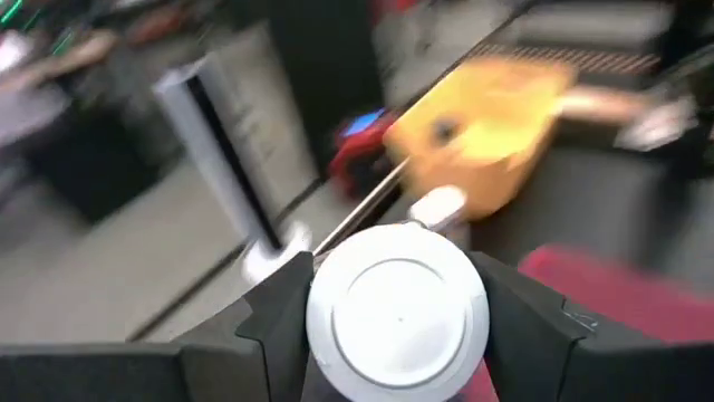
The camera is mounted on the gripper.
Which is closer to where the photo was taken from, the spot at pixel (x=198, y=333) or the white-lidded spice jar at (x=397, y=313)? That would be the spot at pixel (x=198, y=333).
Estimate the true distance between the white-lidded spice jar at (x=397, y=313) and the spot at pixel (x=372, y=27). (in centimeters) They're about 188.9 cm apart.
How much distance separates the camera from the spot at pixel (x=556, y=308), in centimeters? Around 7.0 cm.
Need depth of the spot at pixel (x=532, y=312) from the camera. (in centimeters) I'd say 7.2 cm.
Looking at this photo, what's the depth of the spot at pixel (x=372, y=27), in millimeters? The depth is 1750 mm.
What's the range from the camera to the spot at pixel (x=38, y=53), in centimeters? Somewhere near 216.0 cm.
